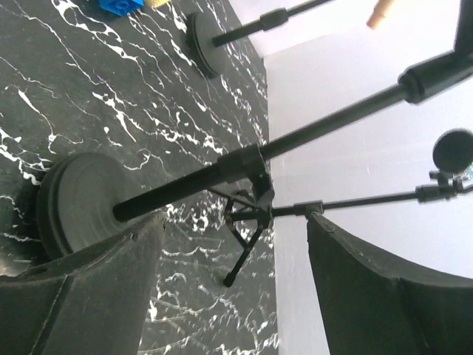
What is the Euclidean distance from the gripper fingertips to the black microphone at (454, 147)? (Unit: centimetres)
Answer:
21.0 cm
